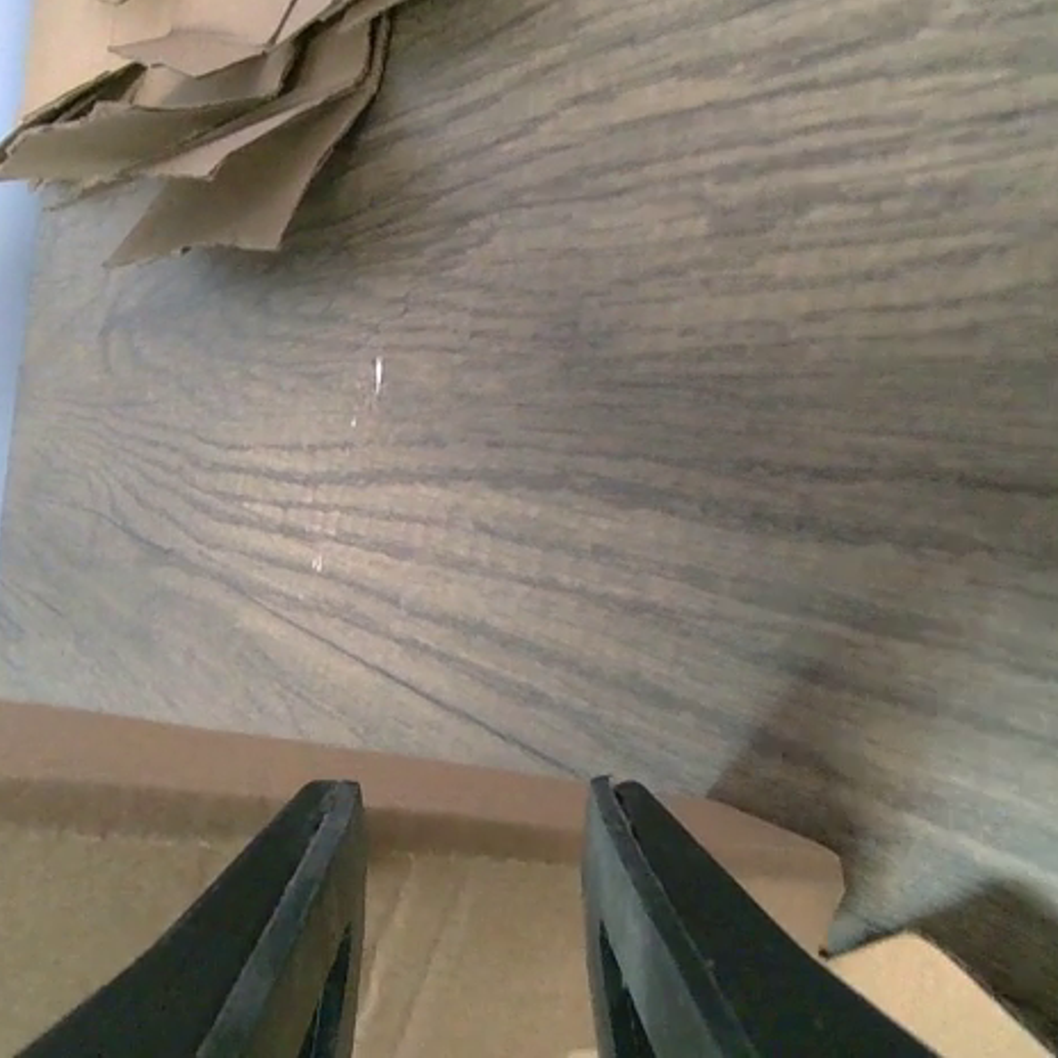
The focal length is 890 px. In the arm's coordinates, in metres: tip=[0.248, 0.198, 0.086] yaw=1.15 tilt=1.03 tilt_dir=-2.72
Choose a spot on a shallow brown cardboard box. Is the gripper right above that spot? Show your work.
Shallow brown cardboard box: at (30, 840)
Going straight down, the gripper lands at: (849, 776)
Offset right in the image ≈ -0.023 m
Offset up in the image ≈ 0.000 m
Image right, in the arm's axes = (cos(yaw), sin(yaw)) = (cos(1.15), sin(1.15)) = (0.408, 0.913)
Image up, in the arm's axes = (-sin(yaw), cos(yaw)) = (-0.913, 0.408)
Move = offset right · image right + offset up · image up = -0.023 · (0.408, 0.913) + 0.000 · (-0.913, 0.408) = (-0.009, -0.021) m
Target = tip + move = (0.248, 0.198) + (-0.009, -0.021) = (0.239, 0.177) m
Distance to move = √((-0.009)² + (-0.021)²) = 0.023 m
Lined up (within 0.02 m)? 0.023 ≥ 0.02, so no
